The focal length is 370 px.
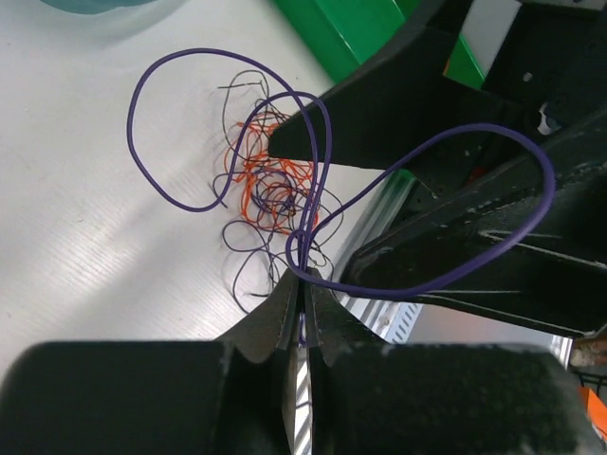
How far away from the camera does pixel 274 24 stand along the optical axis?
1.460 ft

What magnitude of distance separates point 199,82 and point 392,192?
0.299 m

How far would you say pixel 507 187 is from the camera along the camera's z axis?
0.314 ft

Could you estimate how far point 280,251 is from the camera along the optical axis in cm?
42.3

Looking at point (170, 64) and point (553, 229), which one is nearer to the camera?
point (553, 229)

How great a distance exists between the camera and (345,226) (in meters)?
0.473

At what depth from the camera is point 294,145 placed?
16.6 centimetres

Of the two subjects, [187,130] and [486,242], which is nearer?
[486,242]

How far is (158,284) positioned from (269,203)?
147mm

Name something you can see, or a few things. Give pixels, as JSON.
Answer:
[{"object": "purple cable", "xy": [129, 123]}]

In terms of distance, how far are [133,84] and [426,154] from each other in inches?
11.50

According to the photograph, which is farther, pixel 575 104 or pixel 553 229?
pixel 575 104

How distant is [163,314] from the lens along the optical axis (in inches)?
13.47

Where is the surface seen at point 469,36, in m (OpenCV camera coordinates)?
(0.299, -0.340, 0.591)

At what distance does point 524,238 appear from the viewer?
96 mm

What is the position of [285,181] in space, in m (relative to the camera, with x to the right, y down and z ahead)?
(-0.007, -0.067, 0.427)

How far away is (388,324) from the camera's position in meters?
0.490

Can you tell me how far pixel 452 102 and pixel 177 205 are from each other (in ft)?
0.871
